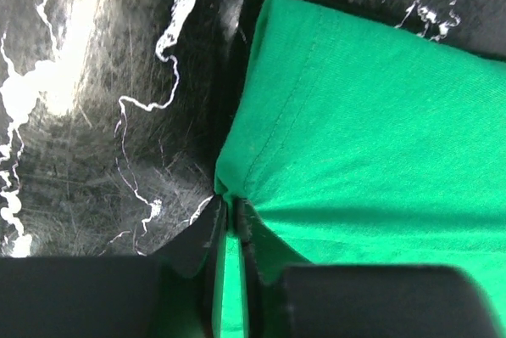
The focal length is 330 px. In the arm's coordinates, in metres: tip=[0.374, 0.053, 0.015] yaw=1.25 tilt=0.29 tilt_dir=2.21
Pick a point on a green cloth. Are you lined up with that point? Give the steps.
Green cloth: pixel (365, 146)
Where the gripper would land: (231, 204)
Gap right in the picture ≈ 0.061 m
Gap up in the picture ≈ 0.023 m
Picture right, in the arm's axes = (cos(yaw), sin(yaw)) = (cos(1.25), sin(1.25)) = (0.315, 0.949)
Picture up, in the arm's axes = (-sin(yaw), cos(yaw)) = (-0.949, 0.315)
Move = gap right · picture right + gap up · picture up = 0.061 · (0.315, 0.949) + 0.023 · (-0.949, 0.315) = (-0.003, 0.065) m
Target = tip + move = (0.374, 0.053) + (-0.003, 0.065) = (0.371, 0.118) m
Length of the move = √((-0.003)² + 0.065²) = 0.065 m
Lined up (within 0.02 m)? 0.065 ≥ 0.02, so no
